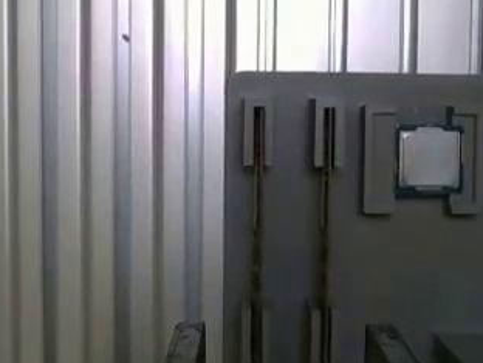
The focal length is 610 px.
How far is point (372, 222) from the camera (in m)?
0.335
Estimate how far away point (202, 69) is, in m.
0.336
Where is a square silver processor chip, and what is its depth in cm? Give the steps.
Location: (429, 151)
Edges: (428, 127), (428, 191)
Span in the image = 191 - 127 = 64 px
Physical span ≈ 3.4 cm
Depth = focal length * physical span / span in the image = 610 * 3.4 / 64 = 32.4 cm
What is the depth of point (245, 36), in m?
0.336
